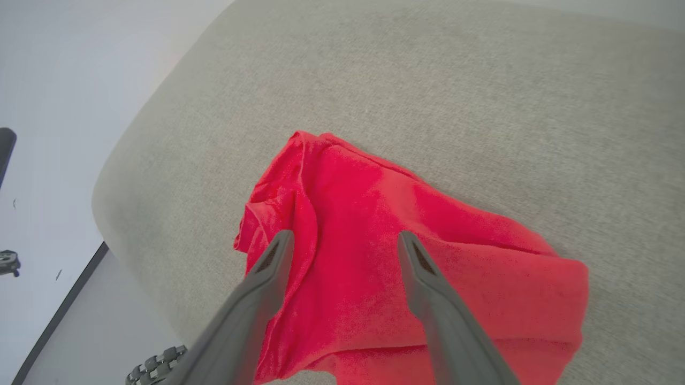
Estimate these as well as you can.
**Now determine: point <494, 275> or point <533, 85>, which is farther from the camera?**
point <533, 85>

**Now determine: point <549, 192> or point <415, 126>, which is farther from the camera?**
point <415, 126>

**Now determine: point <602, 94> or point <208, 278>, which is farther from the camera?**
point <208, 278>

**Please report the distance between the lens and point <67, 266>. Use cm. Roughly is fine. Number only.**
74

